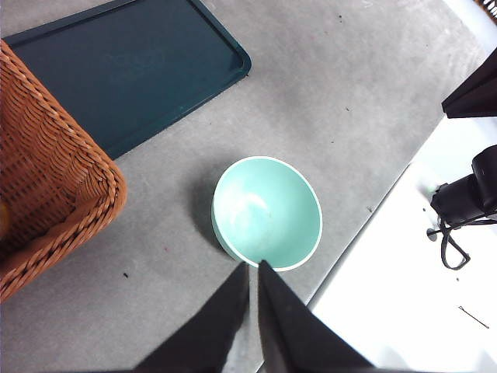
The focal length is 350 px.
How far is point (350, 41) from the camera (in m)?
0.608
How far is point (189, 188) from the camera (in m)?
0.385
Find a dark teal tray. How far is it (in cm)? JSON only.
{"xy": [128, 65], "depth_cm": 40.6}
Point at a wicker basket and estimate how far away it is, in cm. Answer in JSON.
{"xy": [63, 189], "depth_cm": 32.1}
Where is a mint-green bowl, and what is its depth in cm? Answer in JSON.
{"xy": [266, 209], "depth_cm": 40.9}
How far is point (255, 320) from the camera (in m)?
0.362
